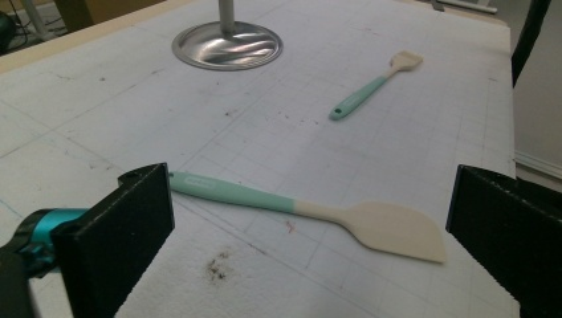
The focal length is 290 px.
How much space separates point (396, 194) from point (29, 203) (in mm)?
271

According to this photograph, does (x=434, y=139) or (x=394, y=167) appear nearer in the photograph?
(x=394, y=167)

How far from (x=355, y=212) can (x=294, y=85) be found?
0.581ft

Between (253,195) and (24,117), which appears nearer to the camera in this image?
(253,195)

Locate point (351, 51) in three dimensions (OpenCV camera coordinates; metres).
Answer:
(0.099, -0.152, 0.404)

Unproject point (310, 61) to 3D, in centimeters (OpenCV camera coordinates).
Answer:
(3.8, -12.7, 37.4)

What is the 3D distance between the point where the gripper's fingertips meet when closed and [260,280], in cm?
9.3

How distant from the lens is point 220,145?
25.5 centimetres

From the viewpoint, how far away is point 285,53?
385 mm

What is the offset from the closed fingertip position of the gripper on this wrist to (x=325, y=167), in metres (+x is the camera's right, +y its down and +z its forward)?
(0.028, 0.000, 0.131)

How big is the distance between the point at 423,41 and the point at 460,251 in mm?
362

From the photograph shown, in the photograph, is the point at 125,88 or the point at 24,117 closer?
the point at 24,117

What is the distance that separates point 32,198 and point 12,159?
0.169 ft

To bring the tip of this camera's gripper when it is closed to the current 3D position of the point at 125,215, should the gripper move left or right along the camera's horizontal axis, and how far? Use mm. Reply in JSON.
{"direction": "left", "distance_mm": 48}

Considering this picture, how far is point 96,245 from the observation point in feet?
0.200

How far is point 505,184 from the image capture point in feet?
0.221

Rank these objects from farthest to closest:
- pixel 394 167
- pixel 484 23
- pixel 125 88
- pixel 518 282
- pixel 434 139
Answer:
pixel 484 23 > pixel 125 88 > pixel 434 139 > pixel 394 167 > pixel 518 282

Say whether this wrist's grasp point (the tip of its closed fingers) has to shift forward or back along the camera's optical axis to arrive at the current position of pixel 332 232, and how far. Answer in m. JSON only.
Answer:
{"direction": "forward", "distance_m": 0.088}

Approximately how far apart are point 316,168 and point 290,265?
88 mm

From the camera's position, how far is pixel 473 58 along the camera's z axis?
41.3 centimetres

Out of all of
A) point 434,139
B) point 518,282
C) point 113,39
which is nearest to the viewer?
point 518,282

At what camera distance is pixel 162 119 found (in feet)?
0.898

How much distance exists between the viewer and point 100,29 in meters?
0.404

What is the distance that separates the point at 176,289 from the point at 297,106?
204mm

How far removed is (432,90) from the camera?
0.344 m

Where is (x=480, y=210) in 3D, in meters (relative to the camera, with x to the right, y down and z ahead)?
(0.049, 0.013, 0.071)

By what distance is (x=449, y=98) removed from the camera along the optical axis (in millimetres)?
334
